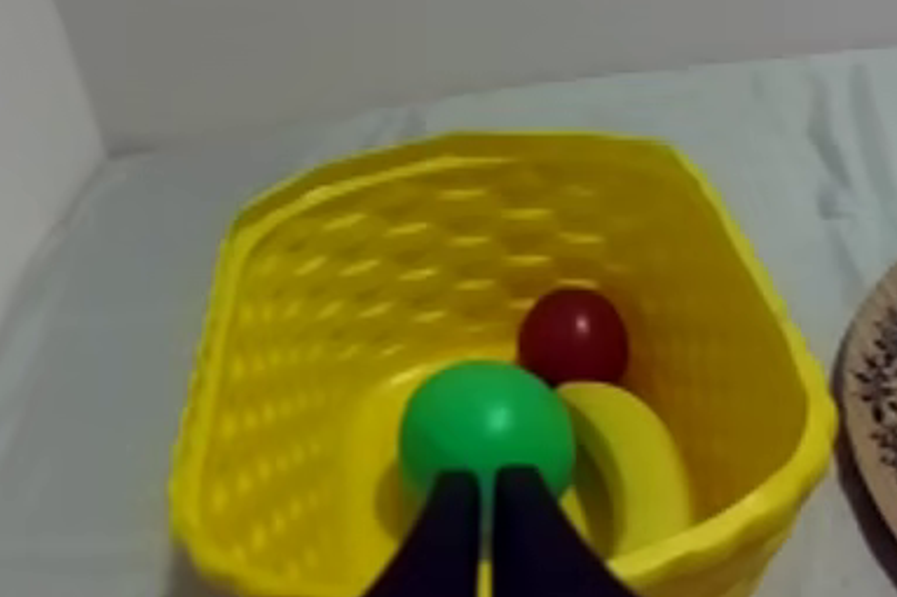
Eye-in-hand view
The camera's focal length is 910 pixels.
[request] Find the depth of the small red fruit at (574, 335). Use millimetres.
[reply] I'd say 385 millimetres.
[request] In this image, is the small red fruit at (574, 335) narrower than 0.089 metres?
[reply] Yes
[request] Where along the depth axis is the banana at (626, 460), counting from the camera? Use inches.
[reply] Roughly 12.9 inches from the viewpoint.
